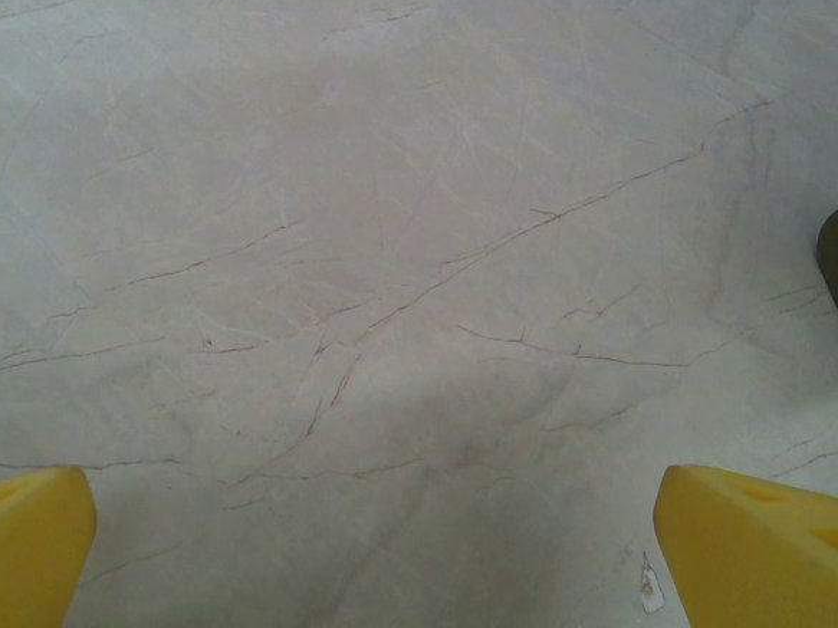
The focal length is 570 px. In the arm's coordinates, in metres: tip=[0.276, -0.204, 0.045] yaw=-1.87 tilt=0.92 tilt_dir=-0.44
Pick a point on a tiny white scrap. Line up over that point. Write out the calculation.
Tiny white scrap: pixel (651, 592)
Where the gripper would land: (349, 510)
Gap right in the picture ≈ 0.067 m
Gap up in the picture ≈ -0.016 m
Picture right, in the arm's axes = (cos(yaw), sin(yaw)) = (cos(-1.87), sin(-1.87)) = (-0.295, -0.956)
Picture up, in the arm's axes = (-sin(yaw), cos(yaw)) = (0.956, -0.295)
Move = gap right · picture right + gap up · picture up = 0.067 · (-0.295, -0.956) + (-0.016) · (0.956, -0.295) = (-0.035, -0.059) m
New position = tip + move = (0.276, -0.204) + (-0.035, -0.059) = (0.241, -0.263) m
Distance to move = √((-0.035)² + (-0.059)²) = 0.069 m
Lined up to begin with (within 0.02 m)? 0.069 ≥ 0.02, so no
